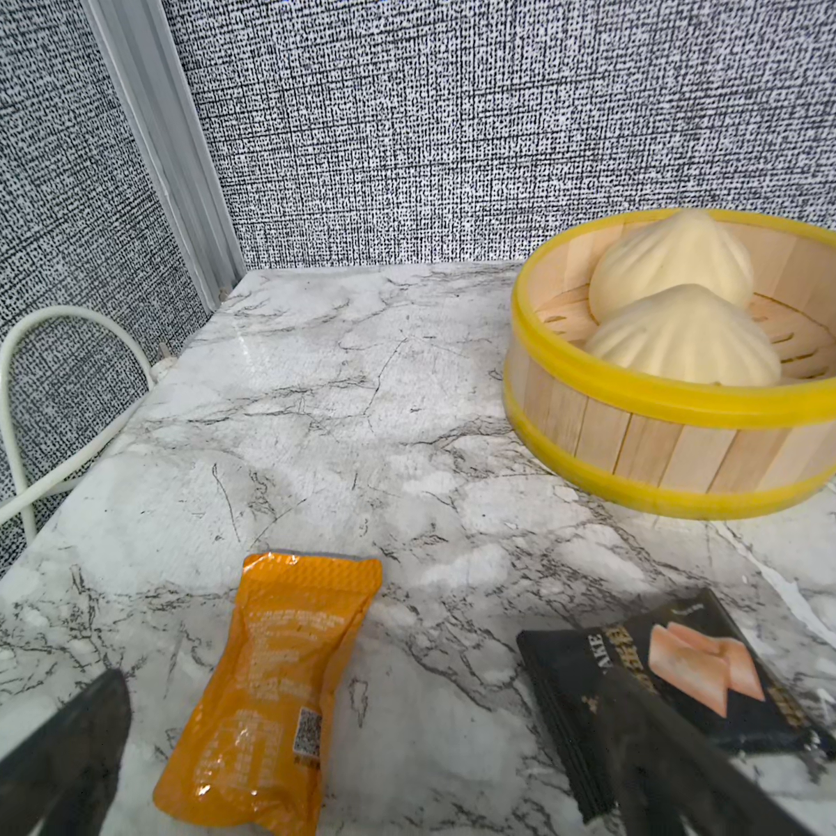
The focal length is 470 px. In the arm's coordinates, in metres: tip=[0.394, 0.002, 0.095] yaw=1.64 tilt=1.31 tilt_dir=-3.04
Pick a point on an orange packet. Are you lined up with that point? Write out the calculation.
Orange packet: at (276, 688)
Spot straight below the gripper: (387, 796)
Error right in the image ≈ -0.038 m
Error up in the image ≈ 0.030 m
Image right, in the arm's axes = (cos(yaw), sin(yaw)) = (cos(1.64), sin(1.64)) = (-0.069, 0.998)
Image up, in the arm's axes = (-sin(yaw), cos(yaw)) = (-0.998, -0.069)
Move = error right · image right + error up · image up = -0.038 · (-0.069, 0.998) + 0.030 · (-0.998, -0.069) = (-0.027, -0.040) m
Goal = tip + move = (0.394, 0.002) + (-0.027, -0.040) = (0.367, -0.038) m
Length of the move = √((-0.027)² + (-0.040)²) = 0.048 m
Lined up (within 0.02 m)? 0.048 ≥ 0.02, so no
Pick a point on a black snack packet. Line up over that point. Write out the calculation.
Black snack packet: at (683, 673)
Spot straight below the gripper: (387, 796)
Error right in the image ≈ 0.097 m
Error up in the image ≈ 0.024 m
Image right, in the arm's axes = (cos(yaw), sin(yaw)) = (cos(1.64), sin(1.64)) = (-0.069, 0.998)
Image up, in the arm's axes = (-sin(yaw), cos(yaw)) = (-0.998, -0.069)
Move = error right · image right + error up · image up = 0.097 · (-0.069, 0.998) + 0.024 · (-0.998, -0.069) = (-0.031, 0.095) m
Goal = tip + move = (0.394, 0.002) + (-0.031, 0.095) = (0.363, 0.097) m
Length of the move = √((-0.031)² + 0.095²) = 0.100 m
Lined up to begin with (within 0.02 m)? 0.100 ≥ 0.02, so no
